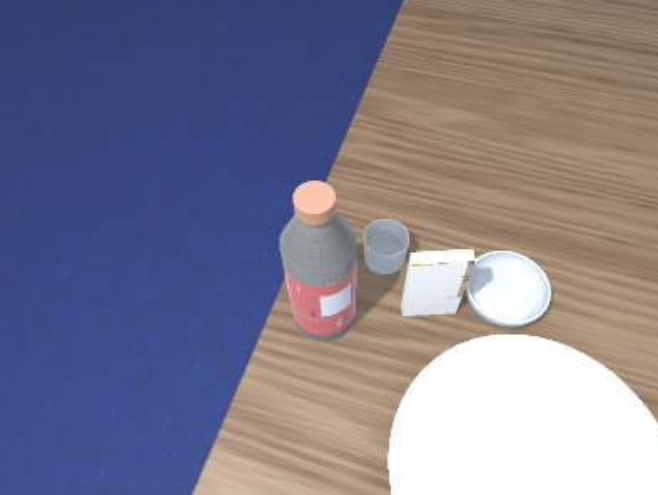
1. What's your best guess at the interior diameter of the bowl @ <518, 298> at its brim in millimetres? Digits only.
77
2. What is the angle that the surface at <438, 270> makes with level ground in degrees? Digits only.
88
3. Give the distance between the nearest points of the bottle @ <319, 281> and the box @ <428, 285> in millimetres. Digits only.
46
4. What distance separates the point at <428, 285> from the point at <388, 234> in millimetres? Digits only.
105
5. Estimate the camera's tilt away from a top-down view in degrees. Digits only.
34
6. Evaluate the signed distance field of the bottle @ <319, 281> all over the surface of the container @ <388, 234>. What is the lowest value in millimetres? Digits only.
36
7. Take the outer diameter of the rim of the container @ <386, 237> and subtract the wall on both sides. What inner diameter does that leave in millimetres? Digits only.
44
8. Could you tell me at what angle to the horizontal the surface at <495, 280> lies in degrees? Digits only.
0
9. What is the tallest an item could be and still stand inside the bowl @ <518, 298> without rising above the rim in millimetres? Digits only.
18
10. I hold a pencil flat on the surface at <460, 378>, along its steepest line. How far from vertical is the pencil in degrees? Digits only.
67
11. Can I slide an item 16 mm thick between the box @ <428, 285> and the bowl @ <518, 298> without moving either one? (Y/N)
N
